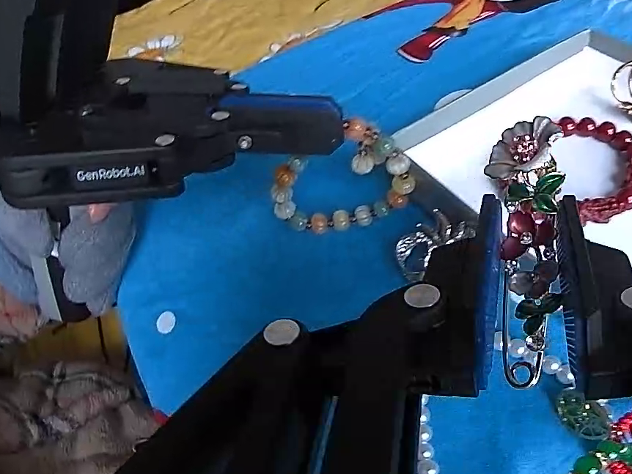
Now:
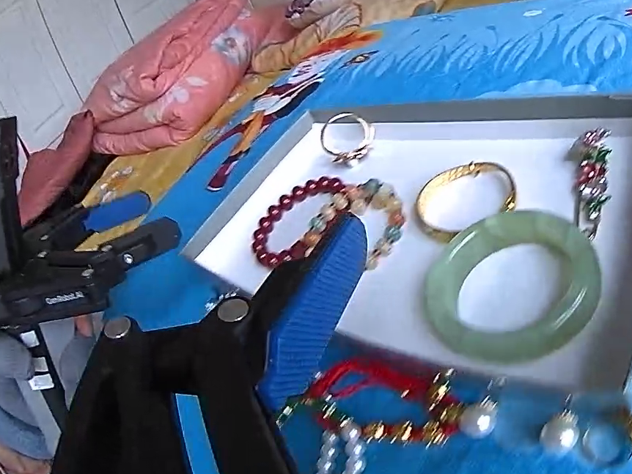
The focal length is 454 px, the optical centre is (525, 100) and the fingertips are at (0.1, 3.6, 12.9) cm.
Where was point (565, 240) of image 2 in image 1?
out of view
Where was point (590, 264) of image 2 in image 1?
out of view
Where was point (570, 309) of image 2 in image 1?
out of view
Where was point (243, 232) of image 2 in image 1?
[477, 141]
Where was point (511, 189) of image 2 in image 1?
out of view
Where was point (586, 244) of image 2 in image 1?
out of view
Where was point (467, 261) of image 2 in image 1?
out of view
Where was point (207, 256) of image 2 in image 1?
[422, 153]
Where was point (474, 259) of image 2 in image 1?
out of view
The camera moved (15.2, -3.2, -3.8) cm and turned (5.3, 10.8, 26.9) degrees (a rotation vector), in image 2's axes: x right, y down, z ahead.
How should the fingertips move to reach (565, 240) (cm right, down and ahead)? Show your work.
Match in image 1: out of view, so can't triangulate
Depth by eye ≈ 19.8 cm
Right of the camera ≈ 1.8 cm
Down from the camera ≈ 6.4 cm
From the fingertips = (right, down, depth) - fingertips = (1.8, 6.4, 19.8) - (0.1, 3.6, 12.9) = (1.7, 2.8, 6.9) cm
Between the fingers? no
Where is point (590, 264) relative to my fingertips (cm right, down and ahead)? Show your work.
Match in image 1: out of view, so can't triangulate
Depth by eye ≈ 17.8 cm
Right of the camera ≈ 2.7 cm
Down from the camera ≈ 6.8 cm
From the fingertips = (right, down, depth) - fingertips = (2.7, 6.8, 17.8) - (0.1, 3.6, 12.9) = (2.6, 3.2, 4.9) cm
Between the fingers? no
